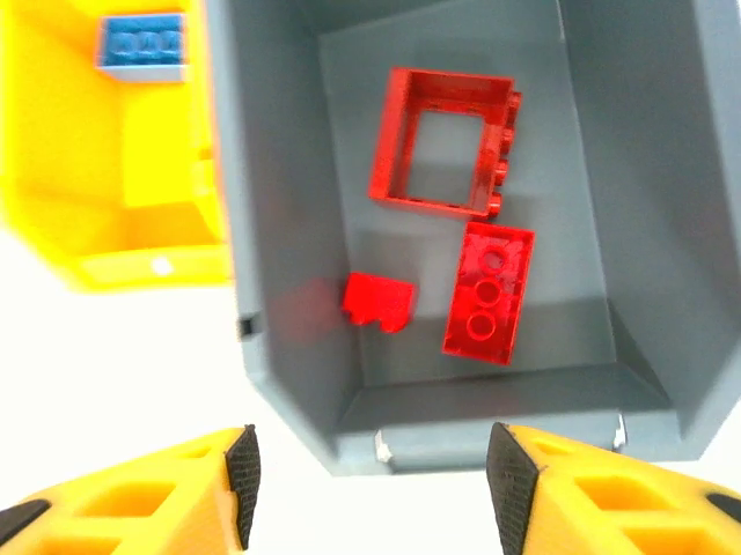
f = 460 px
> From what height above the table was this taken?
9.7 inches
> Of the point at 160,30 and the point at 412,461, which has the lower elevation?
the point at 160,30
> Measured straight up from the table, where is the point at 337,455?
2.5 inches
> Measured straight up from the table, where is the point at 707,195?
4.1 inches
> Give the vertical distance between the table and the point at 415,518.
0.0 inches
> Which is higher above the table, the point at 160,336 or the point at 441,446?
the point at 441,446
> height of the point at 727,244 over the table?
4.3 inches
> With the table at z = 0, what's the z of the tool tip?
6.1 inches
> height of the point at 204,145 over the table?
3.0 inches
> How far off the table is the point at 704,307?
3.7 inches
